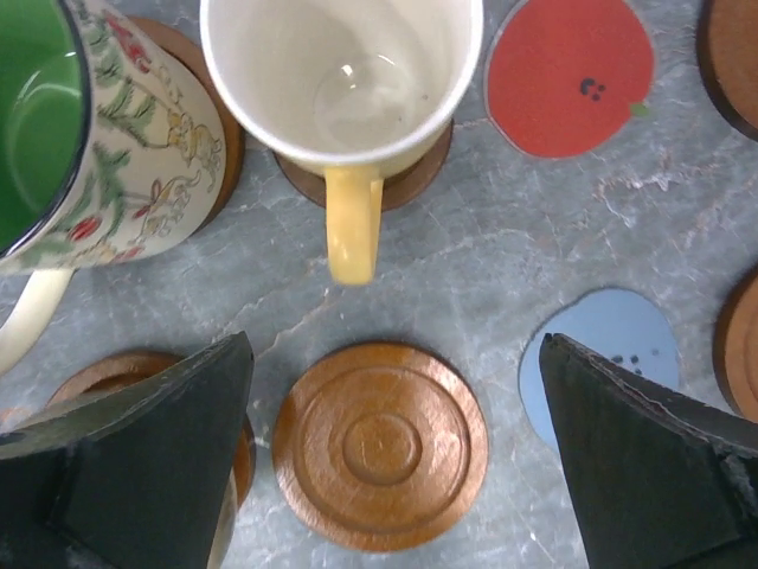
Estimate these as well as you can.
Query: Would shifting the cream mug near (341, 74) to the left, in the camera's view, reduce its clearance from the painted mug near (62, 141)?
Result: Yes.
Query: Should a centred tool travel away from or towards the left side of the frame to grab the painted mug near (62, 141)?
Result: Towards.
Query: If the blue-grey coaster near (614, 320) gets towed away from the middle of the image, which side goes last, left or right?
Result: Left.
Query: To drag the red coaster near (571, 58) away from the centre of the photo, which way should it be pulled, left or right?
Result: Right.
